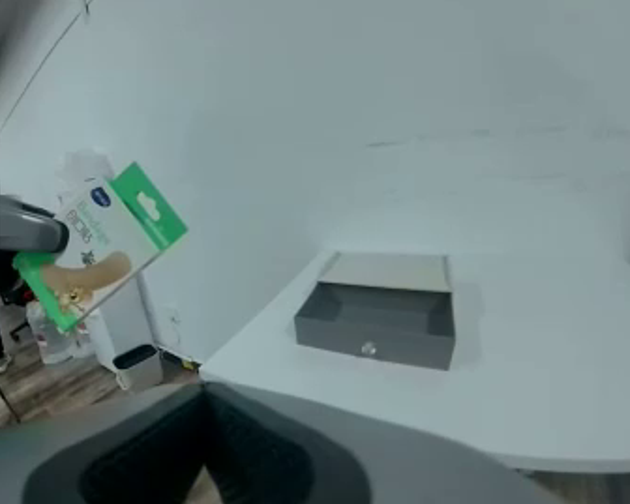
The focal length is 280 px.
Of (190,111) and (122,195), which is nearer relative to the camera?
(122,195)

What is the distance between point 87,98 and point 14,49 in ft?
4.168

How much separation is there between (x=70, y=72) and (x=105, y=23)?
40.3cm

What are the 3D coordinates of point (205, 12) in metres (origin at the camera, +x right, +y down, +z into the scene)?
(-0.294, -0.803, 0.722)

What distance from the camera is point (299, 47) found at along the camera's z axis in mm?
716

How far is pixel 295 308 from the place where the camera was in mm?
578

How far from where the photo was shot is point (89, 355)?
133.9cm

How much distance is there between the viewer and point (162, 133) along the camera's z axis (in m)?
0.931

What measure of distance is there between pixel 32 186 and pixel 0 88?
1072 mm

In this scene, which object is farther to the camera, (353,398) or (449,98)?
(449,98)

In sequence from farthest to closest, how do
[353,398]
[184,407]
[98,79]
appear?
[98,79]
[353,398]
[184,407]

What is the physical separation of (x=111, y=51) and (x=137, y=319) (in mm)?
1330

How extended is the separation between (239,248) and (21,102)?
2065 millimetres

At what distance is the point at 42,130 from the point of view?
116.3cm

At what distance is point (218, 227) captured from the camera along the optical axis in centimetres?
99.4

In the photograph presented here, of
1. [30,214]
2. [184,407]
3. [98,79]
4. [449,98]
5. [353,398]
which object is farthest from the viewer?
[98,79]

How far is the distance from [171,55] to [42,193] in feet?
5.113

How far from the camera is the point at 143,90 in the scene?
88.5 cm

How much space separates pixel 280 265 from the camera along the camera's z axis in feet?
3.172

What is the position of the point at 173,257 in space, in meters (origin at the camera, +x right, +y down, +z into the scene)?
(-0.601, 0.027, 1.119)

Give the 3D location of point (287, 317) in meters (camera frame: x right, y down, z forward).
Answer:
(-0.048, 0.125, 0.542)

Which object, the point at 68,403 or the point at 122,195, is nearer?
the point at 122,195

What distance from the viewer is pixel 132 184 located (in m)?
0.170
